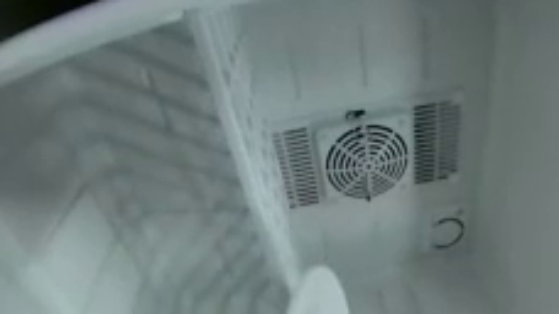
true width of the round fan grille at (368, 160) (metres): 0.08
